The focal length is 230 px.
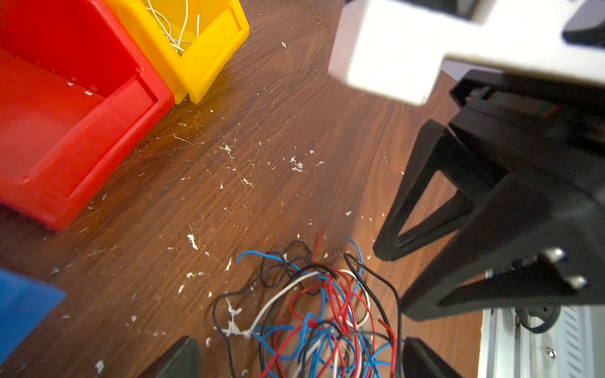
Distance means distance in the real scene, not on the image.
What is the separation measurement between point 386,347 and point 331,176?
151 millimetres

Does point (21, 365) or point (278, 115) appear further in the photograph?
point (278, 115)

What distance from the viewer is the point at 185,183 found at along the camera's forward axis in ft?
0.633

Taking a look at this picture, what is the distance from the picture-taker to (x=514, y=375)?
209mm

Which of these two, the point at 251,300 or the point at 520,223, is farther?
the point at 251,300

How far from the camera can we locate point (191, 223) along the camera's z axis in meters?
0.179

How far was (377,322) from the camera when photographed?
187 millimetres

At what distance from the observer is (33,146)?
0.559 feet

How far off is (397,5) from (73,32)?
21.8 cm

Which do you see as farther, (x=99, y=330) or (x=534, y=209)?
(x=99, y=330)

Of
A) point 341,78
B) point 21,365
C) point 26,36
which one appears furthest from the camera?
point 26,36

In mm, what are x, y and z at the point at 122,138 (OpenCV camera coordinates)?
(-122, -31, 160)

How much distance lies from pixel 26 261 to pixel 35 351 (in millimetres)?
51

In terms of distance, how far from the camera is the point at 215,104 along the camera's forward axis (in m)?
0.245

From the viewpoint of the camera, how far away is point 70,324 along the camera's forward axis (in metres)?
0.128

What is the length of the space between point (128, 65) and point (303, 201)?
16.4 centimetres

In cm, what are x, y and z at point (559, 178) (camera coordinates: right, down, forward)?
(8.1, -0.3, 7.6)

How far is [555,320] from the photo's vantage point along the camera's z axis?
0.783ft

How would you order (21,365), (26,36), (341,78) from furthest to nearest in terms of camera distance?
(26,36) → (21,365) → (341,78)

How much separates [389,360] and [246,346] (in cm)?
11.1

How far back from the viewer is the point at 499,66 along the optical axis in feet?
0.218

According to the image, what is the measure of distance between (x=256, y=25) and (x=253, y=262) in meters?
0.304

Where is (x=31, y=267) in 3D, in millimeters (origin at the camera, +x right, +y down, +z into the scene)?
(-166, 45, 136)
